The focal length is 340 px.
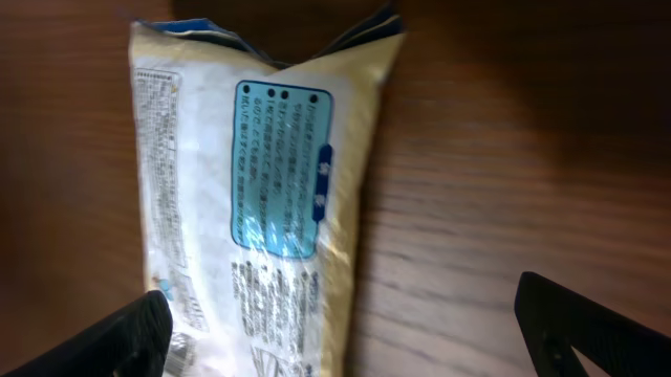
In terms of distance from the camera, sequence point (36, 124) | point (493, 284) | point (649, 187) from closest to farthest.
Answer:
point (649, 187)
point (493, 284)
point (36, 124)

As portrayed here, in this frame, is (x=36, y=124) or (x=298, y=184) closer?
(x=298, y=184)

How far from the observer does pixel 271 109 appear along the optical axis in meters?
0.119

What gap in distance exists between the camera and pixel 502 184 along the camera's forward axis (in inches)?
5.25

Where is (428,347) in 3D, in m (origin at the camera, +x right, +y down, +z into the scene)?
(0.046, 0.077, 0.162)

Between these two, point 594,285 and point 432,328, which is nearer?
point 594,285

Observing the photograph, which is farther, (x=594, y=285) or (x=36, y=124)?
(x=36, y=124)

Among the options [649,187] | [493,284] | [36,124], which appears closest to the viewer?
[649,187]

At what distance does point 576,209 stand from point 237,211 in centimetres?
12.8

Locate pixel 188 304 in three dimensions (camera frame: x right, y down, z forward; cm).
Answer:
(-7.0, 5.7, 16.4)

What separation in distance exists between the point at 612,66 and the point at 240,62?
0.127 meters

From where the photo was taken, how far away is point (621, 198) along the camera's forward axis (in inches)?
4.70

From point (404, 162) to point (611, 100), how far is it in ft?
0.243

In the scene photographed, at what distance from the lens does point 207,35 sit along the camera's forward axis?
0.436ft

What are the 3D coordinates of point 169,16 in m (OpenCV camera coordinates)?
(-0.084, -0.088, 0.174)

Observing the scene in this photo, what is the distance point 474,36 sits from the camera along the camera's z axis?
0.125 m

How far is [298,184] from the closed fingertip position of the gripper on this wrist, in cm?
4.8

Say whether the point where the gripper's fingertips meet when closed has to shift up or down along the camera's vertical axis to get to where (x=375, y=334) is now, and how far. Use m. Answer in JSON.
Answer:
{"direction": "down", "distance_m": 0.040}

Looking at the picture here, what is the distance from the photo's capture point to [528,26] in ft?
0.388

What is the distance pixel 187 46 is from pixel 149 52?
0.73 inches

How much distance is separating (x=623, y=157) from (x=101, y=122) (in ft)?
0.875

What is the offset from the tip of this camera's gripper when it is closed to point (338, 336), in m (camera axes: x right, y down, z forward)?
(0.003, 0.032, 0.057)

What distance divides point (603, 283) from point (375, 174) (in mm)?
97

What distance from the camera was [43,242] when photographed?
0.896 feet

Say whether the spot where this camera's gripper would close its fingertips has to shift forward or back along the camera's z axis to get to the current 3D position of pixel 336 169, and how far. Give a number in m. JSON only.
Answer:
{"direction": "forward", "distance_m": 0.028}

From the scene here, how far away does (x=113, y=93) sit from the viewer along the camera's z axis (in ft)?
0.666

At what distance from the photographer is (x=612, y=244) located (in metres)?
0.124
